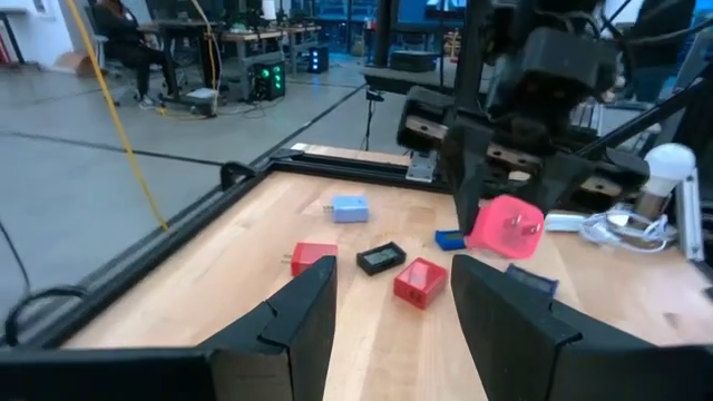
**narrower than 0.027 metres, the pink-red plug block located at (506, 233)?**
No.

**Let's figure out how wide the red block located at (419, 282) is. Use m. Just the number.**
0.06

